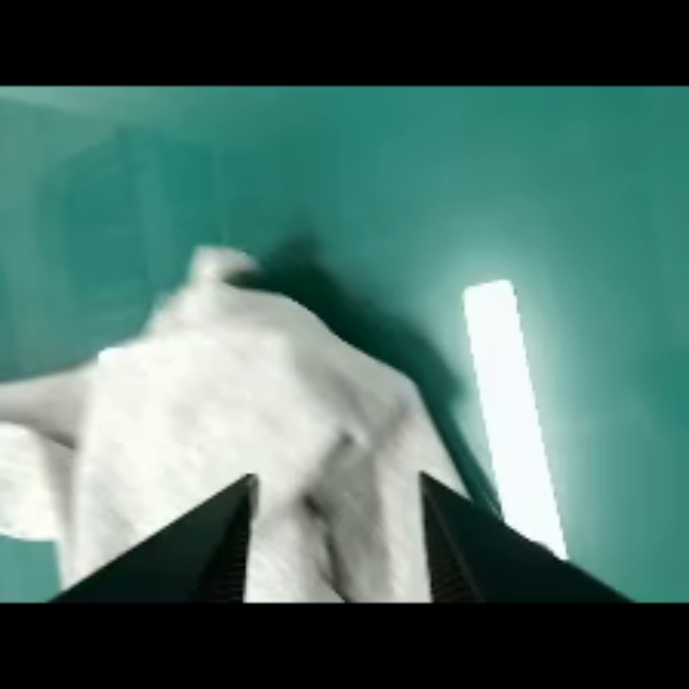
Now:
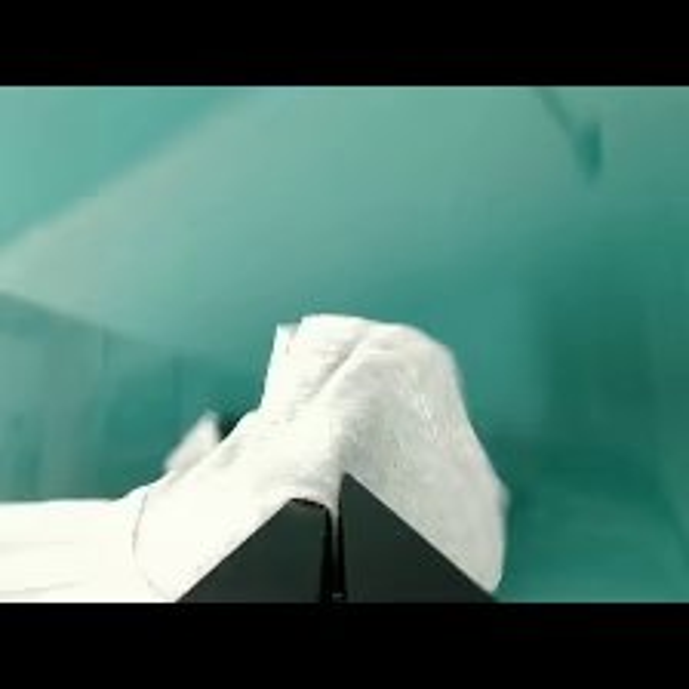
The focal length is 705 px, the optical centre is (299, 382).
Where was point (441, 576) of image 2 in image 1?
on the gripper
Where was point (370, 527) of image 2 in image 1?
on the gripper
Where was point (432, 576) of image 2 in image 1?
on the gripper
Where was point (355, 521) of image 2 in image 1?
on the gripper
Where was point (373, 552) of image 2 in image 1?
on the gripper
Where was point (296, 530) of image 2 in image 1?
on the gripper
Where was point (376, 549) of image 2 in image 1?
on the gripper
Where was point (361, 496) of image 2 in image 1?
on the gripper
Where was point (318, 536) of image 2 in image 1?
on the gripper
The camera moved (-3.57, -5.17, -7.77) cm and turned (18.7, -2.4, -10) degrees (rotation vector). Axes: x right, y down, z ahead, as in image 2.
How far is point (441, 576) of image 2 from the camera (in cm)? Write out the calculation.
In image 1: it moves with the camera, so can't triangulate
Depth by eye ≈ 11.1 cm
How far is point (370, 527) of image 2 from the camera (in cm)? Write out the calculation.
In image 1: it moves with the camera, so can't triangulate
Depth by eye ≈ 13.3 cm
